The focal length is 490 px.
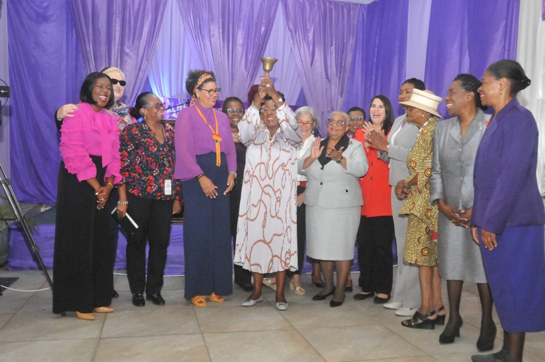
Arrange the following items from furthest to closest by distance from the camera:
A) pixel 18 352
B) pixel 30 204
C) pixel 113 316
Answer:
pixel 30 204
pixel 113 316
pixel 18 352

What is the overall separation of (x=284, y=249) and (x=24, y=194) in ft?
14.4

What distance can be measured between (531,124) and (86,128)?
2.70 m

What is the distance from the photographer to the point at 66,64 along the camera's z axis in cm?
654

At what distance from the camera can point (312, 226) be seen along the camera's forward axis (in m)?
3.93

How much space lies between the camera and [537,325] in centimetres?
244

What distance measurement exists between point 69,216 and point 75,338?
2.66ft

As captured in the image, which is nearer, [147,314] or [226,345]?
[226,345]

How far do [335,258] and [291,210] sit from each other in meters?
0.52

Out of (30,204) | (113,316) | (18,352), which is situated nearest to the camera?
(18,352)

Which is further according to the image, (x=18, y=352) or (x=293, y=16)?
(x=293, y=16)

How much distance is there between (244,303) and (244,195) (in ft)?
2.77

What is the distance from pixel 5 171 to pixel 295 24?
4.56m

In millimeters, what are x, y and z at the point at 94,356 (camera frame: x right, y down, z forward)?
(-1005, 989, 2783)

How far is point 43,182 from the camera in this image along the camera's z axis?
6547 millimetres

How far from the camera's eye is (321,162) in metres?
3.90

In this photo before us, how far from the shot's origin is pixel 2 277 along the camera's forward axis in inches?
179

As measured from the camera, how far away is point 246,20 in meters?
7.18

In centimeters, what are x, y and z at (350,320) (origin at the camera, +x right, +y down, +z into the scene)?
(56, 99, 351)

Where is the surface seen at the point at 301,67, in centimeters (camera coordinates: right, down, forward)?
(45, -171, 746)

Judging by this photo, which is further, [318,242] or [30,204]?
[30,204]

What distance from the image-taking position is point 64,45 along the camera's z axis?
649 cm

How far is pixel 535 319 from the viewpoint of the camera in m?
2.45
